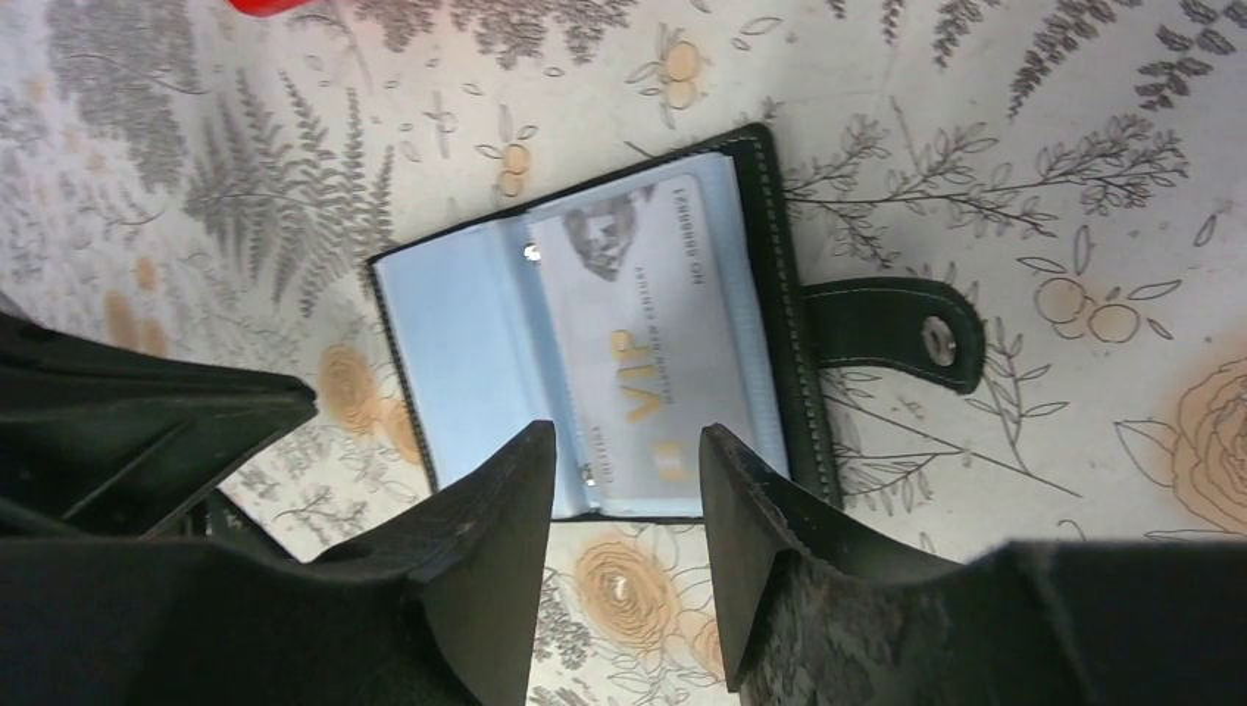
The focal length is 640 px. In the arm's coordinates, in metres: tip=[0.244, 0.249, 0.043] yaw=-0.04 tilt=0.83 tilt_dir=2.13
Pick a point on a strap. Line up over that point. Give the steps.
Strap: pixel (890, 322)
Spot straight below the gripper: (685, 405)
Gap right in the picture ≈ 0.050 m
Gap up in the picture ≈ 0.025 m
Picture right, in the arm's axes = (cos(yaw), sin(yaw)) = (cos(-0.04), sin(-0.04)) = (0.999, -0.040)
Picture up, in the arm's axes = (-sin(yaw), cos(yaw)) = (0.040, 0.999)
Move = gap right * picture right + gap up * picture up = 0.050 * (0.999, -0.040) + 0.025 * (0.040, 0.999) = (0.051, 0.023) m
New position = tip + move = (0.244, 0.249) + (0.051, 0.023) = (0.295, 0.272) m
Distance to move = sqrt(0.051^2 + 0.023^2) = 0.056 m
Lined up before moving (within 0.02 m)? 0.056 >= 0.02, so no
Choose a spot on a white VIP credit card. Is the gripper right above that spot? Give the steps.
White VIP credit card: pixel (630, 271)
Spot straight below the gripper: (685, 405)
Gap right in the picture ≈ -0.016 m
Gap up in the picture ≈ 0.036 m
Picture right, in the arm's axes = (cos(yaw), sin(yaw)) = (cos(-0.04), sin(-0.04)) = (0.999, -0.040)
Picture up, in the arm's axes = (-sin(yaw), cos(yaw)) = (0.040, 0.999)
Move = gap right * picture right + gap up * picture up = -0.016 * (0.999, -0.040) + 0.036 * (0.040, 0.999) = (-0.015, 0.037) m
New position = tip + move = (0.244, 0.249) + (-0.015, 0.037) = (0.229, 0.286) m
Distance to move = sqrt((-0.015)^2 + 0.037^2) = 0.040 m
Lined up (within 0.02 m)? 0.040 >= 0.02, so no
